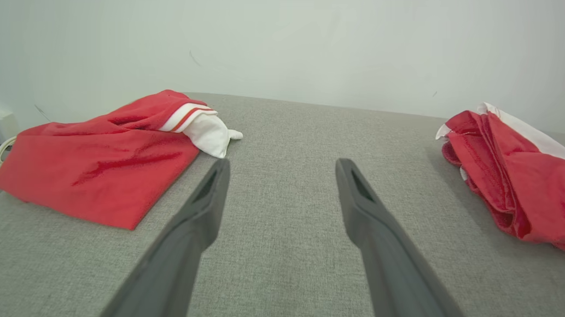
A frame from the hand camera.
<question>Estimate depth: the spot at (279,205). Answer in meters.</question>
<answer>about 0.238 m</answer>
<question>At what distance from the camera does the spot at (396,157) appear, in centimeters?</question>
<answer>about 30.8 cm</answer>
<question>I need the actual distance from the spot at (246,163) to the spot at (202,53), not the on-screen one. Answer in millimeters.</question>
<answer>about 408 mm</answer>
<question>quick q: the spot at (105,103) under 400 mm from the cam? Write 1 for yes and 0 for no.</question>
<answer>0</answer>
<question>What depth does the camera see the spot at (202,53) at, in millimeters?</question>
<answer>about 577 mm</answer>
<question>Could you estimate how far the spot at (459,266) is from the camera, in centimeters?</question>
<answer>about 20.4 cm</answer>
